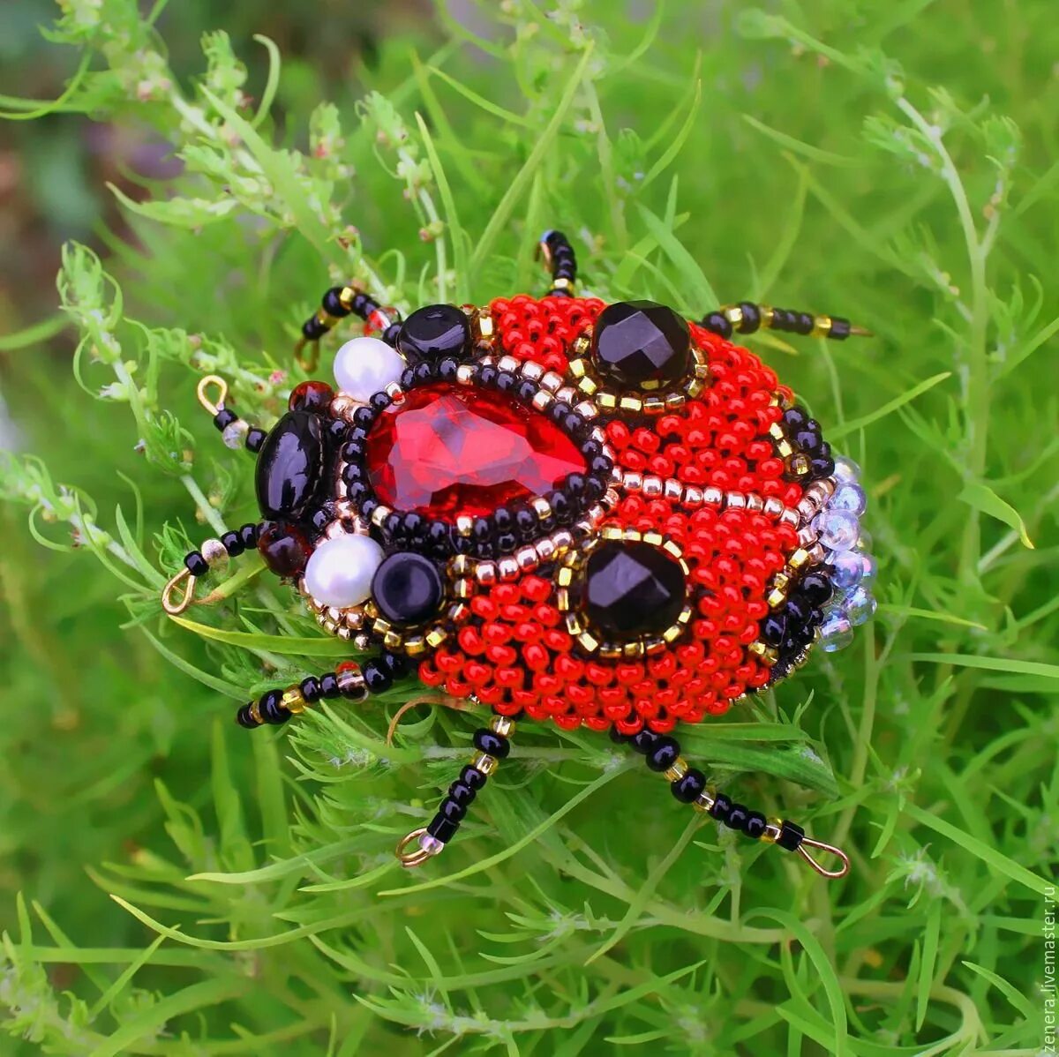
Estimate depth: the pearl white round bead at (343,571). (in meters) Round it. 0.13
open gripper how much for the red beaded body, in meters? Round it. 0.03
So how long's the beaded leg at (725,806), in meters? Round it. 0.02
